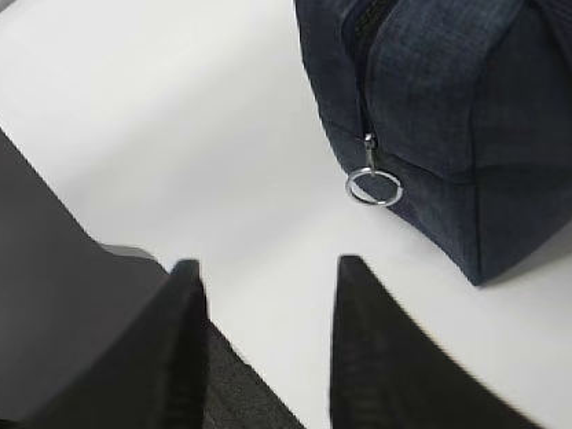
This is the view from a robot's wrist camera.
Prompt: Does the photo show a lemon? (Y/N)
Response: N

Prompt: What is the distance between the camera and pixel column 433, row 286?
Response: 38.5 cm

Prompt: Any bag in view? (Y/N)
Response: Y

